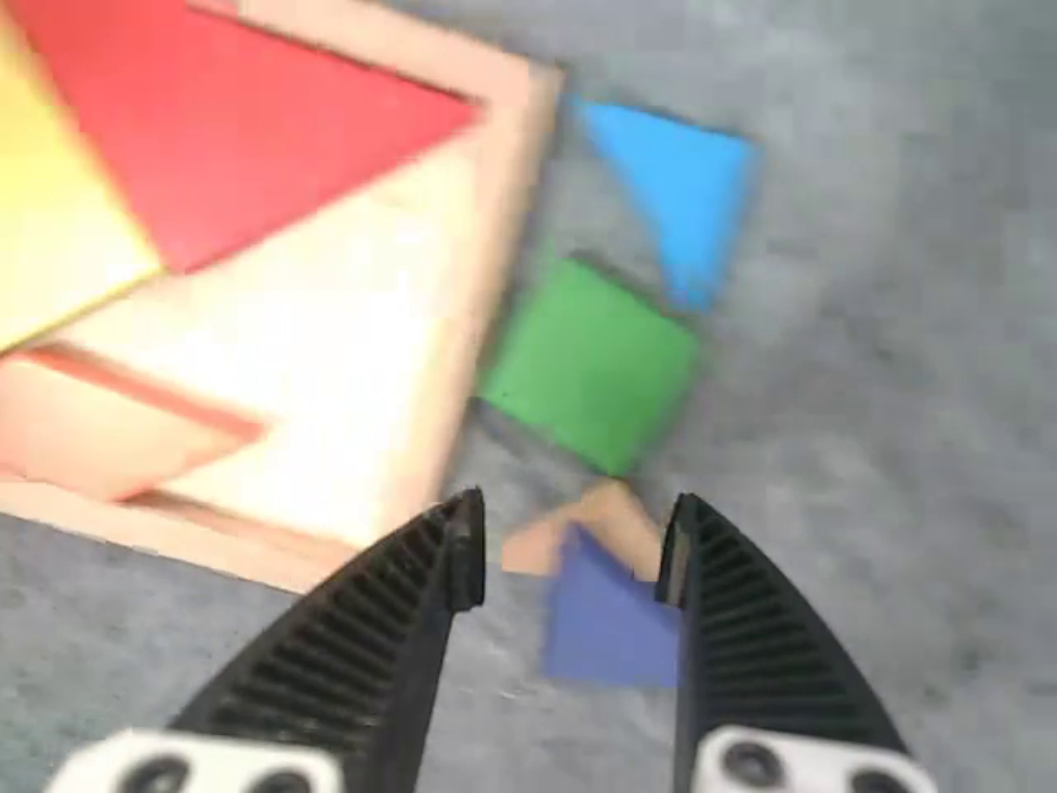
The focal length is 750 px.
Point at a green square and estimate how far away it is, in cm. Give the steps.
Position in the image: (592, 367)
Edge pixels: (514, 319), (667, 413)
Size in the image = √((667 - 514)² + (413 - 319)²) = 180 px
Actual size ≈ 3.9 cm
Depth = focal length × actual size / size in the image = 750 × 3.9 / 180 = 16.2 cm
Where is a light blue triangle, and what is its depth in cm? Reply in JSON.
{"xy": [684, 174], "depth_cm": 14.8}
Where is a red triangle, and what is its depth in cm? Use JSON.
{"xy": [228, 128], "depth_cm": 14.1}
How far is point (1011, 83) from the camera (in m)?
0.153
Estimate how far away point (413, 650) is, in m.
0.093
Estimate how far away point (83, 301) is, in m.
0.150
